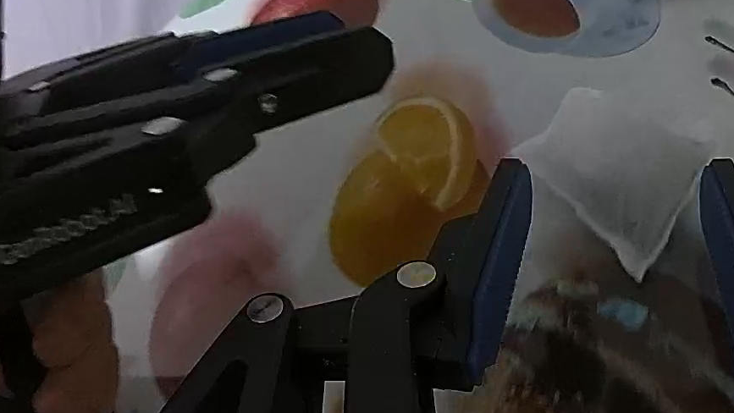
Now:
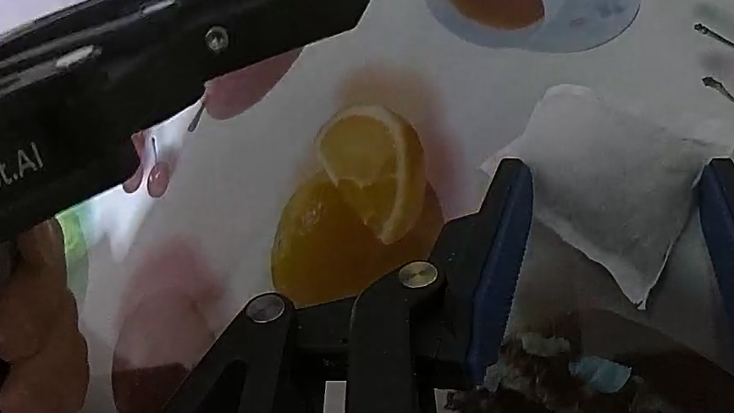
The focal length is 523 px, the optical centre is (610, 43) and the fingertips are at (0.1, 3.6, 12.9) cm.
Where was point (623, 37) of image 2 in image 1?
[646, 46]
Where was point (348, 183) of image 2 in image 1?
[405, 159]
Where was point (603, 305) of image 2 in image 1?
[615, 266]
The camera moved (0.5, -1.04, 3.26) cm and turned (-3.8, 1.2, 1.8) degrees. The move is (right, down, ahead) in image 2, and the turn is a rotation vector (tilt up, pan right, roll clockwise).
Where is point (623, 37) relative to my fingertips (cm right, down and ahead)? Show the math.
Match in image 1: (646, 46)
Lens distortion: small
Corrected for the turn = (646, 46) rotated by (3.8, -1.2, -1.8) degrees = (635, 10)
Disparity in y = 10 - 37 = -27 px
Pixels from centre = 10 - 43 = -33 px
Depth = (focal length * move down - pixels from centre * move ahead) / disparity = (523 * (-1.04) - (-33) * 3.26) / (-27) = (-543.92 - (-107.58)) / (-27) = -436.34 / (-27) = 16.2 cm
Right of the camera = (x - centre x) * depth / focal length = (623 - 610) * 16.2 / 523 = 0.4 cm
Down from the camera = (y - centre y) * depth / focal length = (37 - 43) * 16.2 / 523 = -0.2 cm
Offset = (right, down, depth) - fingertips = (0.4, -0.2, 16.2) - (0.1, 3.6, 12.9) = (0.3, -3.8, 3.3) cm
Between the fingers? no
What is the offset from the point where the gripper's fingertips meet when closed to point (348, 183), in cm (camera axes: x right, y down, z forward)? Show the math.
Match in image 1: (405, 159)
Lens distortion: too large to triangulate
Depth by eye: about 14.4 cm
Right of the camera: about -8.2 cm
Down from the camera: about 4.4 cm
Offset = (right, down, depth) - fingertips = (-8.2, 4.4, 14.4) - (0.1, 3.6, 12.9) = (-8.3, 0.8, 1.5) cm
Between the fingers? no
